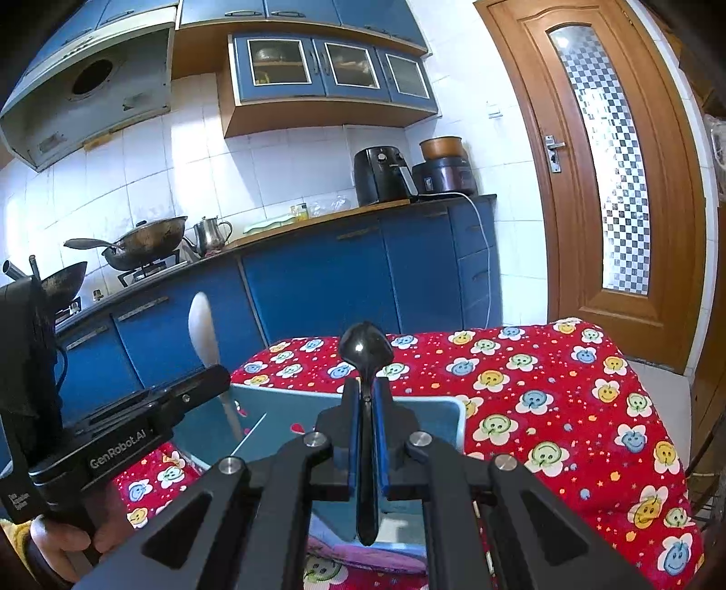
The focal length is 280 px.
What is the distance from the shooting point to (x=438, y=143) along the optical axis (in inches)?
45.05

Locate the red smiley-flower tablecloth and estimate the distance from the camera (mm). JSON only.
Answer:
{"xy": [545, 400], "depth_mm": 222}

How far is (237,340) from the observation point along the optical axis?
0.685 m

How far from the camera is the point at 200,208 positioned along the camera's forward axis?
37.87 inches

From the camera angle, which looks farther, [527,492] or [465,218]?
[465,218]

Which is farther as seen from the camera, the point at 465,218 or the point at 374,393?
the point at 465,218

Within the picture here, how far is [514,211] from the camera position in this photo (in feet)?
3.891

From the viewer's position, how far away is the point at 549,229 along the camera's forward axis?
1062 mm

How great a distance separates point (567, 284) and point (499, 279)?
40.3 cm

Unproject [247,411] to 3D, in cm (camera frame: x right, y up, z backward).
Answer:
(-8.3, -6.9, -17.9)

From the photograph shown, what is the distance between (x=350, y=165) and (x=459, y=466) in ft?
4.949

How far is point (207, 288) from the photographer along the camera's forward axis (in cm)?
61.7

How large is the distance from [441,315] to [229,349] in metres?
0.832

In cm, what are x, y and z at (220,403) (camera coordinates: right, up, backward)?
(-11.2, -6.8, -18.9)

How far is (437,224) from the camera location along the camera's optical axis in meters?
1.047

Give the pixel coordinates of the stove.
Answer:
[154,270]

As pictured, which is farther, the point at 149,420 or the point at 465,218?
the point at 465,218

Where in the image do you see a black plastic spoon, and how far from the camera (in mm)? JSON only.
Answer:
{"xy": [365, 347], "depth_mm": 126}

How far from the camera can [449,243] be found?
110.6 cm

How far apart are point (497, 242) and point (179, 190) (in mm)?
1562
